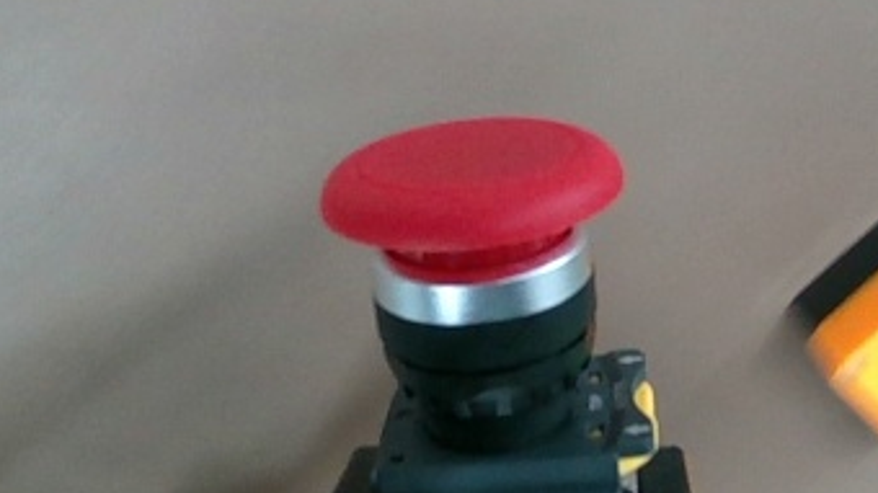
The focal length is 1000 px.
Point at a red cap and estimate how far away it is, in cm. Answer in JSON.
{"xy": [476, 197], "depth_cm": 12.6}
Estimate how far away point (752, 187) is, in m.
0.440
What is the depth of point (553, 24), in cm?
41.0
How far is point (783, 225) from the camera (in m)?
0.447
